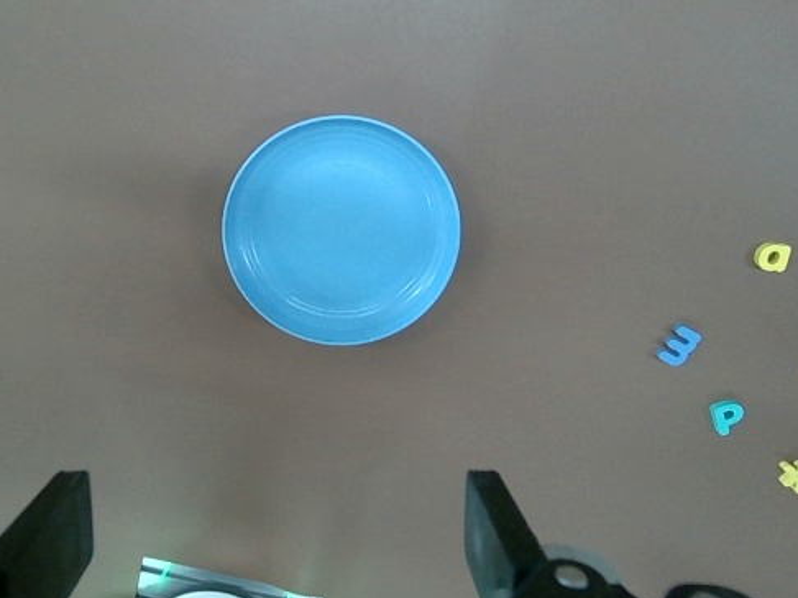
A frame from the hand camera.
### For alignment with the blue plate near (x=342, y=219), would you move the gripper left or right?
Right

### How far from the camera would you say the blue plate is?
Roughly 54.4 cm

### Tell me whether the blue plate is above or below the gripper axis in the wrist view, and how far.
5.0 cm up

